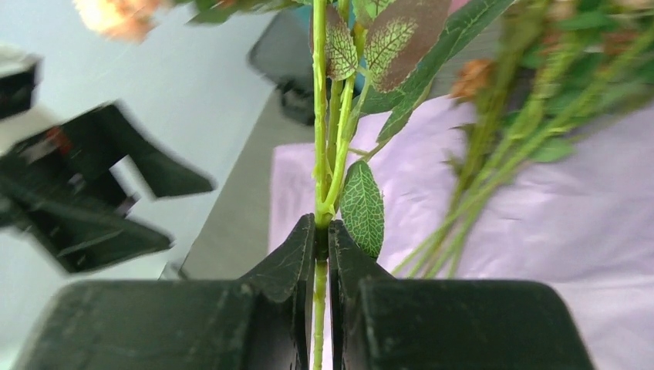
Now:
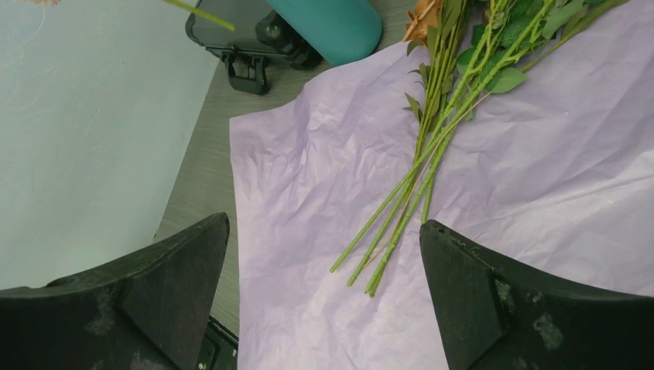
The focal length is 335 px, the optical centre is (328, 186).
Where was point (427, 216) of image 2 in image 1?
[453, 276]
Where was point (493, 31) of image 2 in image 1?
[544, 100]
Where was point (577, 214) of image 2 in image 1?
[613, 306]
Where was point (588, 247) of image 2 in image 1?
[622, 345]
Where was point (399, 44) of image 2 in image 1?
[446, 97]
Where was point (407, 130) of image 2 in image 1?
[443, 184]
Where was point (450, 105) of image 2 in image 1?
[490, 167]
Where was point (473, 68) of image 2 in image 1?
[517, 133]
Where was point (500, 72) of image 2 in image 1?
[545, 141]
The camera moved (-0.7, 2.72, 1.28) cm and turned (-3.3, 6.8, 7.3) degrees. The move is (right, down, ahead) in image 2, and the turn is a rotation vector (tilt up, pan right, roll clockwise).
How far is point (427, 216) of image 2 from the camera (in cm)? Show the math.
In image 1: (453, 276)
Lens distortion: small
With the camera's turn undone = (453, 276) rotated by (3.3, -6.8, -7.3) degrees = (417, 239)
Disparity in y = 239 - 216 = 23 px
Pixels from centre = 239 - 186 = 53 px
Depth = (focal length * move down - pixels from centre * move ahead) / disparity = (335 * 2.72 - 53 * 1.28) / 23 = (911.2 - 67.84) / 23 = 843.36 / 23 = 36.7 cm
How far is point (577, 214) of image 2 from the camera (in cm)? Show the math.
In image 1: (613, 306)
Lens distortion: small
With the camera's turn undone = (613, 306) rotated by (3.3, -6.8, -7.3) degrees = (557, 245)
Disparity in y = 245 - 214 = 31 px
Pixels from centre = 245 - 186 = 59 px
Depth = (focal length * move down - pixels from centre * move ahead) / disparity = (335 * 2.72 - 59 * 1.28) / 31 = (911.2 - 75.52) / 31 = 835.68 / 31 = 27.0 cm
